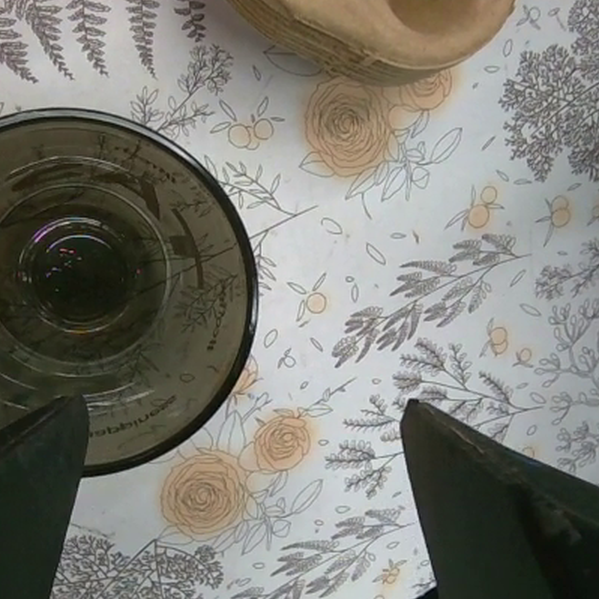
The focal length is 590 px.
the brown pulp cup carrier left or right of hand: Right.
